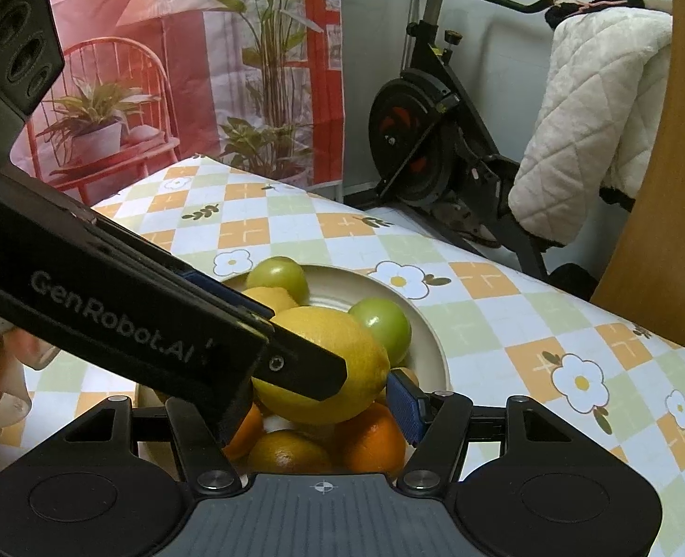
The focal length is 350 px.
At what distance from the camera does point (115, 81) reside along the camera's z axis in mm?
641

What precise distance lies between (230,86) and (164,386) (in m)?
0.969

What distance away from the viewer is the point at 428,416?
0.097 meters

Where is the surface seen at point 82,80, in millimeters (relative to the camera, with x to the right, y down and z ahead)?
(-635, -511, 587)

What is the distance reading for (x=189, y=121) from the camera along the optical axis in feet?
2.701

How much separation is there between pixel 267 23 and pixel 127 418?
100.2 centimetres

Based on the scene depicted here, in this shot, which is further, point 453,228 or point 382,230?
point 453,228

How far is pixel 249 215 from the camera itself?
0.398m

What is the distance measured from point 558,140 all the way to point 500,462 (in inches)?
24.45

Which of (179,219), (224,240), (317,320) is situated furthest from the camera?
(179,219)

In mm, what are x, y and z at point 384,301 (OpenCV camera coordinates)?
(27, 15, 223)

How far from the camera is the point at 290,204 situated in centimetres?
42.0

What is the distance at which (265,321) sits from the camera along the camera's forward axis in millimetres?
100

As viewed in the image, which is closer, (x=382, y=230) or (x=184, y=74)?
(x=382, y=230)

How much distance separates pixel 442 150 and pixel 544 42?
1.777 ft

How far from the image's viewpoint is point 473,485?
0.050 m

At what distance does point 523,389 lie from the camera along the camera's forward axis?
8.68 inches

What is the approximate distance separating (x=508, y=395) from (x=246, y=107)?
37.31 inches

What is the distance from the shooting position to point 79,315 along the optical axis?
4.9cm

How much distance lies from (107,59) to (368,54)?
0.977 metres

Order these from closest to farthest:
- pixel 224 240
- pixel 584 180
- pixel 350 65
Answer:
pixel 224 240 → pixel 584 180 → pixel 350 65

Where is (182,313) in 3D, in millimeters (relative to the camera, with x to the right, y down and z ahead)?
(-30, 6, 60)
